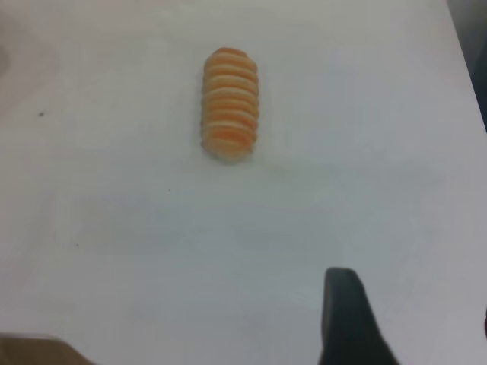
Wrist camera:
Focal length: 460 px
the bread grip opening: 6.5 centimetres
longest extent of the bread: 13.6 centimetres
